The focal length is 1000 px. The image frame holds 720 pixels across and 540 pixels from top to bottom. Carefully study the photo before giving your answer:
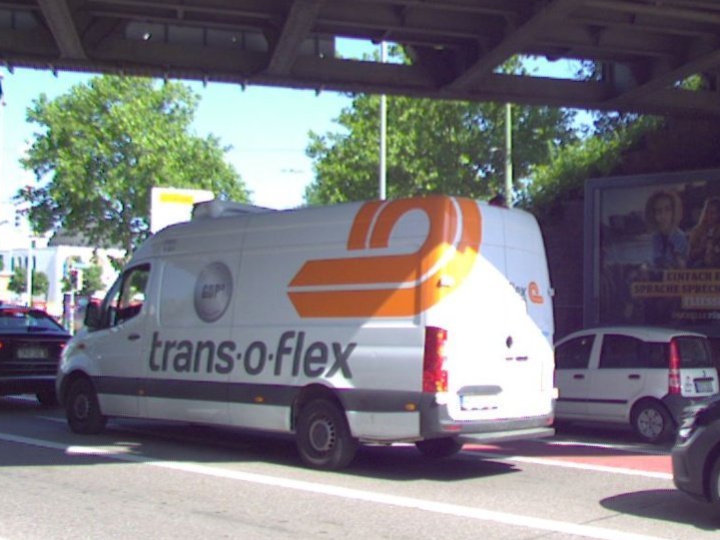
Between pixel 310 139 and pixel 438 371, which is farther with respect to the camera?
pixel 310 139

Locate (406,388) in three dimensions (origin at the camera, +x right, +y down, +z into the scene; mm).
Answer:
(442, 1043, 9006)

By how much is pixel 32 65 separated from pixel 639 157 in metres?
10.2

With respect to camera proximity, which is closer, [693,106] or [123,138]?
[693,106]

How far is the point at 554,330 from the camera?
10.1 meters

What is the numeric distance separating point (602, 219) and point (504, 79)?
3279 mm

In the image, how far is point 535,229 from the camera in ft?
32.8

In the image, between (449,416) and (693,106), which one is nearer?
(449,416)

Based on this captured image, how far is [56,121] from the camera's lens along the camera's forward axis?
165ft

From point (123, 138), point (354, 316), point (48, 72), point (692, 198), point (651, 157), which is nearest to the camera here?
point (354, 316)

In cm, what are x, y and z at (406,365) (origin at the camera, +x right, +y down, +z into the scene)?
(44, 85, 901)

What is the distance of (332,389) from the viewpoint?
10.0 m

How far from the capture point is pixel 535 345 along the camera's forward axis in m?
9.67

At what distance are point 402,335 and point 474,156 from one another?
28975 mm

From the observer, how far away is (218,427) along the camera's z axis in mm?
11019

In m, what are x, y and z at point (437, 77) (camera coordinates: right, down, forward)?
(1.31, -3.07, 16.36)

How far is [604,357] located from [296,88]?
6493mm

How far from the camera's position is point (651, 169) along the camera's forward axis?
700 inches

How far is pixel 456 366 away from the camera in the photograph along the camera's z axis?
8.89 meters

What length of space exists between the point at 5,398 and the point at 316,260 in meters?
8.20

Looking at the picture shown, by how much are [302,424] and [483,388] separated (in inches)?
75.5

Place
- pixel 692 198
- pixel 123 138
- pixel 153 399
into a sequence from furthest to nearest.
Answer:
1. pixel 123 138
2. pixel 692 198
3. pixel 153 399

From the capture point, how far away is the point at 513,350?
9.39 metres
